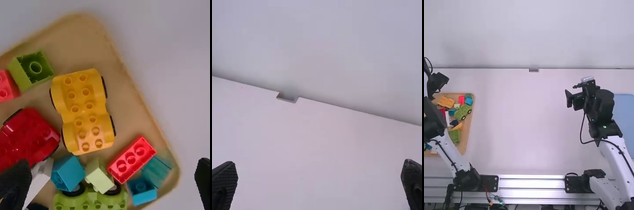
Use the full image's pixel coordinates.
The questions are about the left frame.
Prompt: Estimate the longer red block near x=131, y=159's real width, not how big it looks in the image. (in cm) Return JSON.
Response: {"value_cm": 3.4}

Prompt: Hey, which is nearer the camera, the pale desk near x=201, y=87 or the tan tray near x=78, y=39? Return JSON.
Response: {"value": "tan tray"}

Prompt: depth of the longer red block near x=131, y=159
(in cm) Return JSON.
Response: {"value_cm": 22.8}

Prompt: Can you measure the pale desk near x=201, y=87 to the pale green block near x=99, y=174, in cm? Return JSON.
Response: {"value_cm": 18.2}

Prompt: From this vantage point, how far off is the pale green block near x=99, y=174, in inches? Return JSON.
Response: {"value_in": 8.1}

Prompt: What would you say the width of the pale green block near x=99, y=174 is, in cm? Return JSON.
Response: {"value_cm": 2.5}

